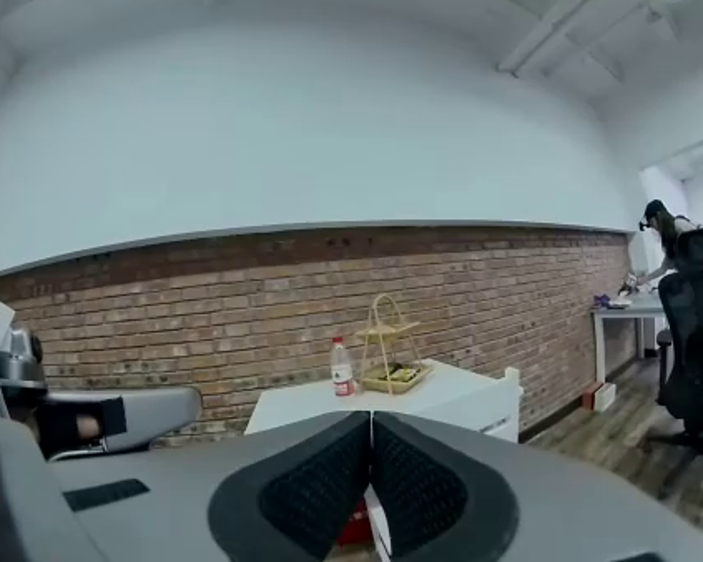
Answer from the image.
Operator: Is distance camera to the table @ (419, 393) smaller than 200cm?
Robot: yes
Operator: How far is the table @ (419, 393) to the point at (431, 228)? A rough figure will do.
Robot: 86cm
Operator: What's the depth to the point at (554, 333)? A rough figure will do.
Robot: 141cm
